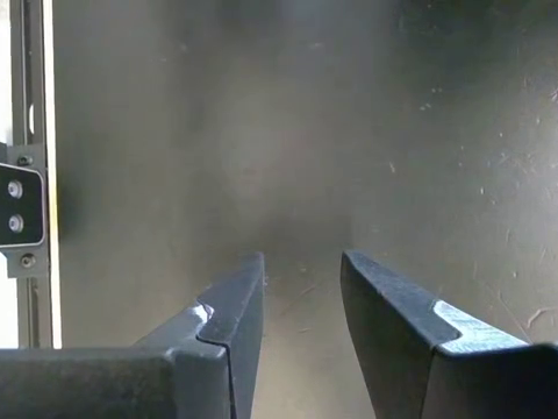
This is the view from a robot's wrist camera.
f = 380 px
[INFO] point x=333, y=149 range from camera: 23.4 centimetres
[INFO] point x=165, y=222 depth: 22.9 centimetres
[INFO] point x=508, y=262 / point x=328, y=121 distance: 14.0 centimetres
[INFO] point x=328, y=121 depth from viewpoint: 23.5 centimetres
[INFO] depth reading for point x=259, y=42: 23.7 centimetres
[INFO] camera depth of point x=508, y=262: 23.3 centimetres
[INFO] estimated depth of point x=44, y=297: 22.5 centimetres
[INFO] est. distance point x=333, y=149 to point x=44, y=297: 19.6 centimetres
